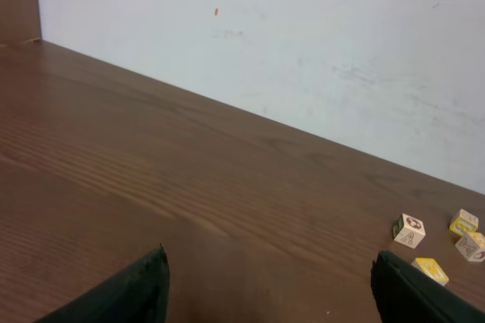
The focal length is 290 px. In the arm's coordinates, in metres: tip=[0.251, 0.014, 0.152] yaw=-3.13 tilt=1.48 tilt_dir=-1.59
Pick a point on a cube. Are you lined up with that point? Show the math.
Cube: pixel (408, 227)
Going straight down, the gripper lands: below the image
Offset right in the image ≈ 0.236 m
Offset up in the image ≈ 0.225 m
Image right, in the arm's axes = (cos(yaw), sin(yaw)) = (cos(-3.13), sin(-3.13)) = (-1.000, -0.012)
Image up, in the arm's axes = (-sin(yaw), cos(yaw)) = (0.012, -1.000)
Move = offset right × image right + offset up × image up = 0.236 × (-1.000, -0.012) + 0.225 × (0.012, -1.000) = (-0.233, -0.228) m
New position = tip + move = (0.251, 0.014) + (-0.233, -0.228) = (0.018, -0.214) m
Length of the move = √((-0.233)² + (-0.228)²) = 0.326 m
Lined up (within 0.02 m)? 0.326 ≥ 0.02, so no
